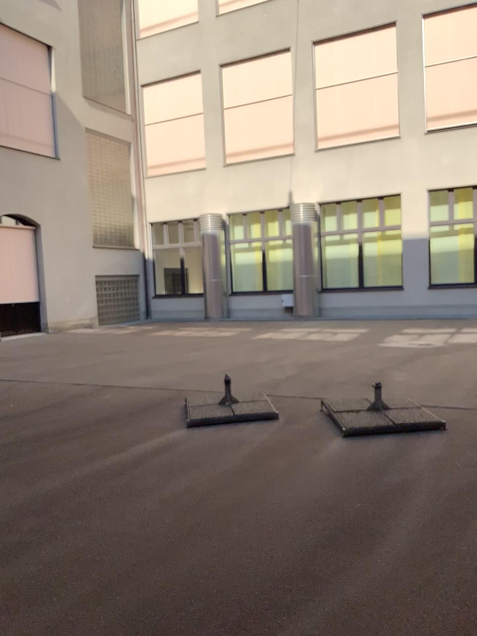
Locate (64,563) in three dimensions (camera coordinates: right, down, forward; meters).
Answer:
(-0.89, 1.26, 2.73)

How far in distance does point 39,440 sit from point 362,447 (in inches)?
112

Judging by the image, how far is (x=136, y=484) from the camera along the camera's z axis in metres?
3.71

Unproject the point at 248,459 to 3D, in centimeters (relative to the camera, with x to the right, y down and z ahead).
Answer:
(7, 108, 406)

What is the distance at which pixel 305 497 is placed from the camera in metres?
3.36

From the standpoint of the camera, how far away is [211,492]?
351 centimetres

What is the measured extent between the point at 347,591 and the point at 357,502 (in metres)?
0.91

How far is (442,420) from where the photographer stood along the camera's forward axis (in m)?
4.64

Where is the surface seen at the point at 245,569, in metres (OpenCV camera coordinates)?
(0.03, 1.22, 2.59)

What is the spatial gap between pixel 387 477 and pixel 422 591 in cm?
127

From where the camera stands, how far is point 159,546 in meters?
2.85

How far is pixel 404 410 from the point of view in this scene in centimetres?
489

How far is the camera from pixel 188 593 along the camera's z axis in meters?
2.42

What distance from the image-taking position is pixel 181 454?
4266 mm

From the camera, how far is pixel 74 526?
10.3 feet
